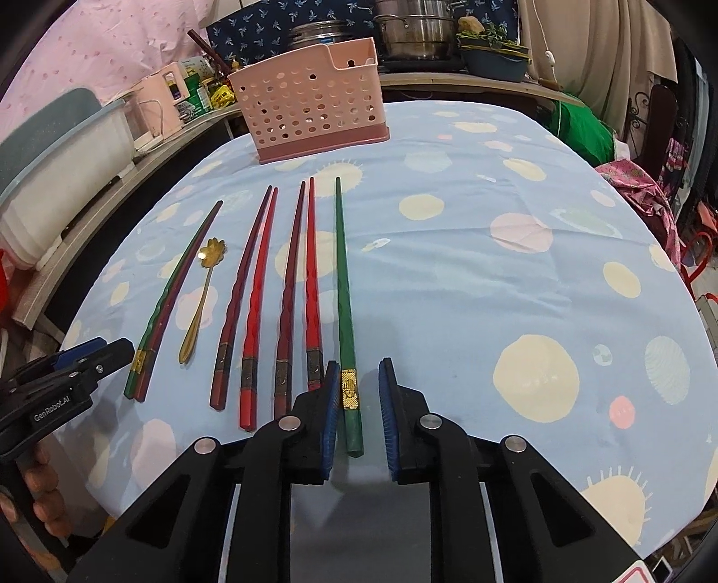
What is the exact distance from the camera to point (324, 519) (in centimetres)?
9.0

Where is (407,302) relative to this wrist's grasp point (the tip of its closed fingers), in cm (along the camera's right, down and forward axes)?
(2.5, -3.6, 2.3)

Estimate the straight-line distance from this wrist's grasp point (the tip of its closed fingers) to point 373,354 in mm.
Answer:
13

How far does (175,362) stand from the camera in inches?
6.08

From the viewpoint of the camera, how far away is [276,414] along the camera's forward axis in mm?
121

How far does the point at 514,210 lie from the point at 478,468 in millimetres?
191

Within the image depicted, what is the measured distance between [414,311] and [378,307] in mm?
20

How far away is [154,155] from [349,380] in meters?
0.630

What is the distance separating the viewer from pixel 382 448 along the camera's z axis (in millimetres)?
107

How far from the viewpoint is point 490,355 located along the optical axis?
0.124 m

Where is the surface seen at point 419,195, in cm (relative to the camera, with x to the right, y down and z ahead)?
(4.8, -8.8, 21.5)

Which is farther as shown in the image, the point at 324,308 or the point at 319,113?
the point at 319,113

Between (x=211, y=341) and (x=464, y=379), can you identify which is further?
(x=211, y=341)

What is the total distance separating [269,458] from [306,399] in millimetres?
32

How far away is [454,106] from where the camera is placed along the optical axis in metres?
0.416

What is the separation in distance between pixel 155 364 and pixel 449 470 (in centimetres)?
19.6

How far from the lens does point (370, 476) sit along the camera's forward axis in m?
0.100

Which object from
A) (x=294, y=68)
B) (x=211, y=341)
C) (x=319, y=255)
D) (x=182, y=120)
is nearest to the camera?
(x=211, y=341)

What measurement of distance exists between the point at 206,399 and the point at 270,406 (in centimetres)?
4.4

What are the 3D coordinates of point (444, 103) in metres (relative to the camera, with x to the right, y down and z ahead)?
(0.168, -0.398, 0.436)

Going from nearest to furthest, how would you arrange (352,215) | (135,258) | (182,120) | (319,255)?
(319,255), (352,215), (135,258), (182,120)

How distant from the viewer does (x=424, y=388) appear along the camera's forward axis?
12.1 cm

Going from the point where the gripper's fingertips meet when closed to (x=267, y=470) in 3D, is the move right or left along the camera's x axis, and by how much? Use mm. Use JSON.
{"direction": "left", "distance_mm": 24}

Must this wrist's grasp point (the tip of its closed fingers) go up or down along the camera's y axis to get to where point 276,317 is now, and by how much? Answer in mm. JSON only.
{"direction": "up", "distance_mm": 27}

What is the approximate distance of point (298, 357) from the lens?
14.3 centimetres

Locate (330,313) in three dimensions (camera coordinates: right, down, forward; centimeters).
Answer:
(-1.7, 0.7, 15.8)

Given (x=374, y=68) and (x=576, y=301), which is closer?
(x=576, y=301)
